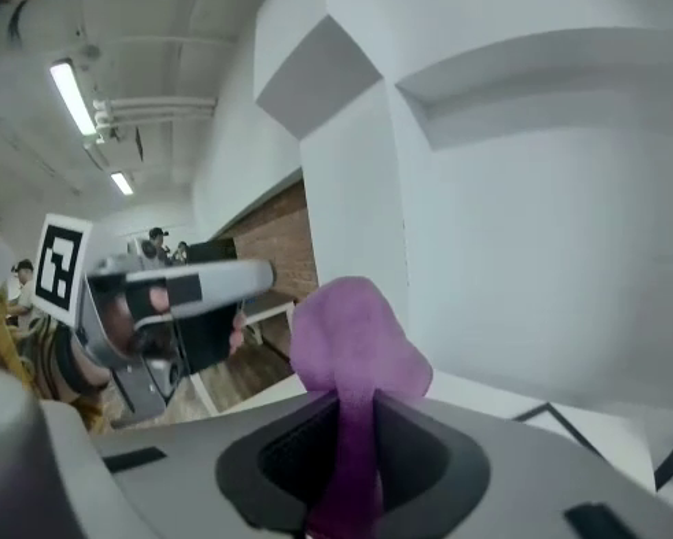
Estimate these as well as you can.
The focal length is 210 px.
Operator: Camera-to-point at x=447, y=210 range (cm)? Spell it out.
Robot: Fifty-four centimetres.
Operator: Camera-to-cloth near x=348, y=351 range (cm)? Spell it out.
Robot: Ten centimetres.
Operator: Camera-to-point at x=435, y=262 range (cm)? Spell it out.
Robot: Fifty-seven centimetres.
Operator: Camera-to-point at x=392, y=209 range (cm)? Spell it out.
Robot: Forty-seven centimetres.
